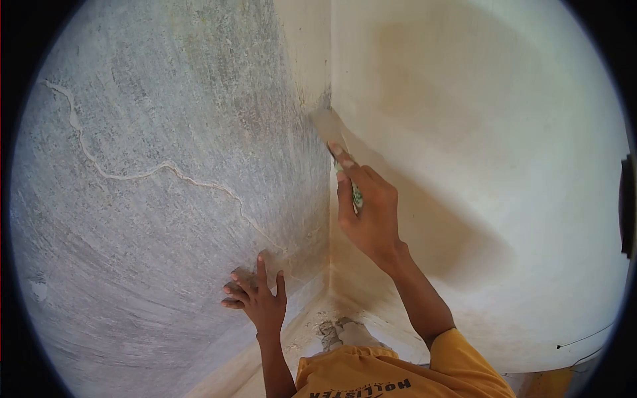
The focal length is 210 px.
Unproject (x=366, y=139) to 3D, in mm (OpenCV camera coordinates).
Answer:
(68, -106, 305)

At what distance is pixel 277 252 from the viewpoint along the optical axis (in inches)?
16.05

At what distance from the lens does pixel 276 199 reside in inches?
12.16

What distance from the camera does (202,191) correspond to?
0.605ft

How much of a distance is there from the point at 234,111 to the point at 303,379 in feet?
1.894

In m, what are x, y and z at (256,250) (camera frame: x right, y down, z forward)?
(-0.116, 0.075, 0.333)

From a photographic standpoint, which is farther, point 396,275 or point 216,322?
point 216,322

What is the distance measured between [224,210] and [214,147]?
0.082m

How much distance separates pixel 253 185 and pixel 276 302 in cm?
25.5

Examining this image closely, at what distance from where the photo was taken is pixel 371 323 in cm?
133.7

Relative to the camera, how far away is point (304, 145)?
0.971ft

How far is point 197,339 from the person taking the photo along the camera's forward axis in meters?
0.287

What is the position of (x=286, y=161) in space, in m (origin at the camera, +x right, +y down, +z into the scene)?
(-0.052, -0.064, 0.281)

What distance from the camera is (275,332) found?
0.360m

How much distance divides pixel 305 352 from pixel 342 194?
4.864 feet

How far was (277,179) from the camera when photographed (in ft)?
0.934

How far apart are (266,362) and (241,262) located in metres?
0.254

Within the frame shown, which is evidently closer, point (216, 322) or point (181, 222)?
point (181, 222)

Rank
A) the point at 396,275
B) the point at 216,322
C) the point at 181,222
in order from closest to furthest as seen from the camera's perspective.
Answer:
the point at 181,222 → the point at 396,275 → the point at 216,322

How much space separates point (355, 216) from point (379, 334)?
149.1 centimetres

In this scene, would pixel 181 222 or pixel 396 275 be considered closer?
pixel 181 222

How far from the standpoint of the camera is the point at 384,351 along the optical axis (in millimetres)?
525

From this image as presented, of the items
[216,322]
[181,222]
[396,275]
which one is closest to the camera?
[181,222]
